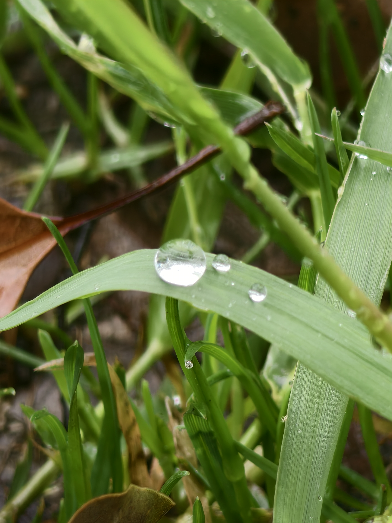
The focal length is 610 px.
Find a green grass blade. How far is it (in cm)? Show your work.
Location: (101, 374)
Opposite edges: (48, 219), (121, 489)
Apparent span = sqrt((121 - 48)^2 + (489 - 219)^2) = 280 px
Real span: about 3.0 cm
Distance = focal length * real span / apparent span = 610 * 3.0 / 280 = 6.5 cm
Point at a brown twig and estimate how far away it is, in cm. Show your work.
Location: (172, 173)
Opposite edges: (63, 233), (284, 107)
Apparent span = sqrt((284 - 63)^2 + (233 - 107)^2) = 254 px
Real span: about 3.2 cm
Distance = focal length * real span / apparent span = 610 * 3.2 / 254 = 7.7 cm
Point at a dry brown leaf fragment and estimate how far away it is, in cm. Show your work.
Location: (129, 433)
Opposite edges: (111, 365), (143, 486)
Apparent span = sqrt((143 - 111)^2 + (486 - 365)^2) = 125 px
Real span: about 1.4 cm
Distance = focal length * real span / apparent span = 610 * 1.4 / 125 = 6.8 cm
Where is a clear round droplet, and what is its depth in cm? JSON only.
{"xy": [180, 262], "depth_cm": 5.4}
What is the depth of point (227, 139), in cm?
4.2
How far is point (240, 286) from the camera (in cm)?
5.2
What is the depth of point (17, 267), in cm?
7.3
